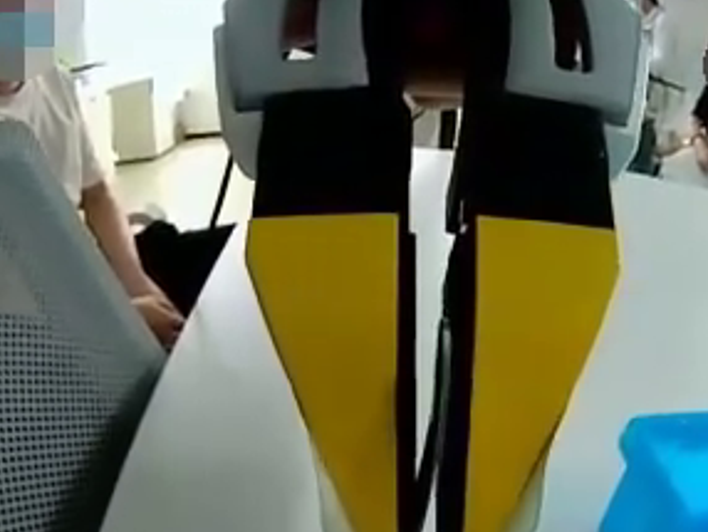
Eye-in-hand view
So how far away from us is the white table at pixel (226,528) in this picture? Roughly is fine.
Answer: Approx. 7in.
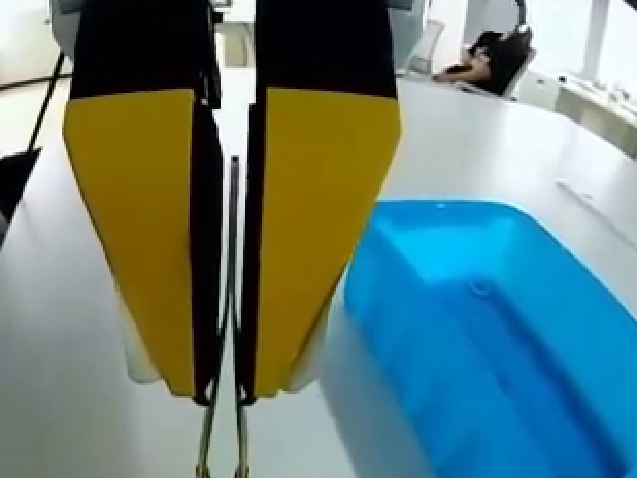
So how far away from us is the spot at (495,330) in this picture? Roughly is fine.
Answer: Approx. 9in.
